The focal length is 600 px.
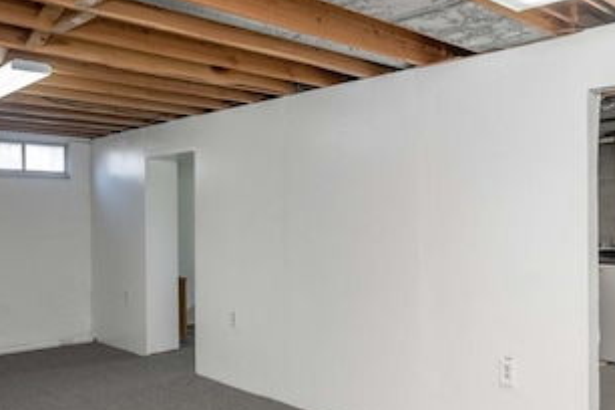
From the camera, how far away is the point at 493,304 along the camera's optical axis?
3098mm

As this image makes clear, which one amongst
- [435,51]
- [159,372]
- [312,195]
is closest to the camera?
[435,51]

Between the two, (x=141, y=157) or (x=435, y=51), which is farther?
(x=141, y=157)

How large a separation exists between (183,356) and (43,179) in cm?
256

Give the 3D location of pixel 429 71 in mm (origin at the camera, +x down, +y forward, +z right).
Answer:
(-787, 3452, 729)

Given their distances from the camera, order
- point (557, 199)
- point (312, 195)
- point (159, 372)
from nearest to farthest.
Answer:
point (557, 199) < point (312, 195) < point (159, 372)

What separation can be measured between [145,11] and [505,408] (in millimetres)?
2658

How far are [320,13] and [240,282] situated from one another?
259 cm

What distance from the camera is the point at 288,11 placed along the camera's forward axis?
9.46ft

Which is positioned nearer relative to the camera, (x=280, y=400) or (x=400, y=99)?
(x=400, y=99)

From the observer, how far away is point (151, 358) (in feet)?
20.2

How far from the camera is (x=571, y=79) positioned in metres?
2.75

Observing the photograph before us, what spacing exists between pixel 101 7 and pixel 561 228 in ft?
7.73

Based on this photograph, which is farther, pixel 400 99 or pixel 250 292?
pixel 250 292

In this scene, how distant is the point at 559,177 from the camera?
2.79m

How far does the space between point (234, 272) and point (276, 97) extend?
1458 millimetres

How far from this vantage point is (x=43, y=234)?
275 inches

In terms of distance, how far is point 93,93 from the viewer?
467cm

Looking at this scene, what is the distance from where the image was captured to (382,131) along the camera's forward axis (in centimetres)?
375

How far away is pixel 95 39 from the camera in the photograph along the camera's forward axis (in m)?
3.31

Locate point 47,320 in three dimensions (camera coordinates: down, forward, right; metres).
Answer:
(1.26, 6.99, -2.76)

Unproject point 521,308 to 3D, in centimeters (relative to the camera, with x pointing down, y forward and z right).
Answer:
(54, 296, 112)

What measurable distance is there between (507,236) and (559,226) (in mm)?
307
